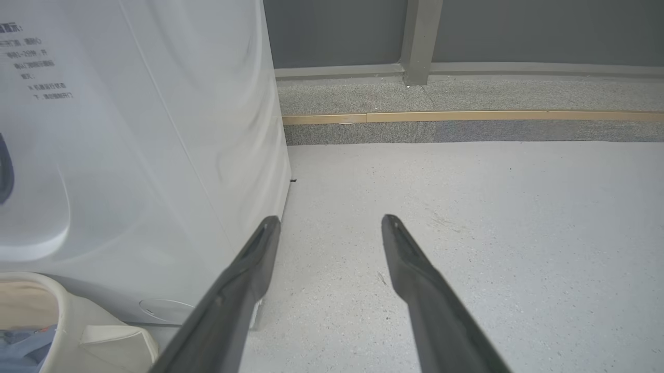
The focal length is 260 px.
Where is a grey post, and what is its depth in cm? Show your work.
Location: (418, 53)
Edge pixels: (403, 39), (434, 43)
Span in the image = sqrt((434 - 403)^2 + (43 - 39)^2) = 31 px
Real span ≈ 10.6 cm
Depth = focal length * real span / span in the image = 260 * 10.6 / 31 = 88.9 cm
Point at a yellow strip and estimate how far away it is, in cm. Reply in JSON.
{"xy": [489, 114], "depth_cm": 82.4}
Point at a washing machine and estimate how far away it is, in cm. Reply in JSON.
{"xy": [146, 169], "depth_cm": 20.2}
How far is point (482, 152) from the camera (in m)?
0.834
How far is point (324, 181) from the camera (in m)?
0.753
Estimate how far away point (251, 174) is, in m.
0.417
